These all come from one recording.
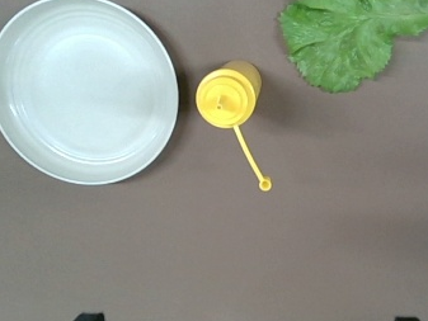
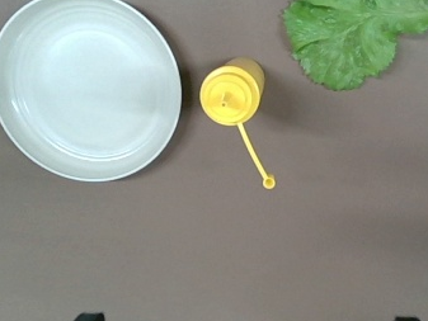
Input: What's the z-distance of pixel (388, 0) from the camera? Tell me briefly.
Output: Approximately 47.4 centimetres.
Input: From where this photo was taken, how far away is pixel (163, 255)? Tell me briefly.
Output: Roughly 59.5 centimetres from the viewpoint.
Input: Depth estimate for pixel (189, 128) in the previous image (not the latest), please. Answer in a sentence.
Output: It's roughly 55.0 centimetres from the lens.
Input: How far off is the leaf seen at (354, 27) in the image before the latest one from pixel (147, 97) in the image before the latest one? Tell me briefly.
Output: Roughly 23.0 centimetres in a straight line.
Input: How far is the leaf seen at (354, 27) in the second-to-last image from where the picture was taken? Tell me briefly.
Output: Maybe 48.8 centimetres.
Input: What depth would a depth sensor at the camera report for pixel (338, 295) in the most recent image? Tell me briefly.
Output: 57.8 centimetres.
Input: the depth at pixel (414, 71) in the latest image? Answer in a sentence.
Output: It's roughly 49.7 centimetres from the lens.
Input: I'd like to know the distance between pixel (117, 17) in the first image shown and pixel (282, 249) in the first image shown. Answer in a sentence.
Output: I'd say 31.1 centimetres.
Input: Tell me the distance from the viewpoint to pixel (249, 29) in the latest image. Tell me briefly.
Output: Approximately 51.1 centimetres.
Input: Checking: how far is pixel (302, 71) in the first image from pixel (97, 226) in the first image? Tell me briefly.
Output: approx 29.6 centimetres
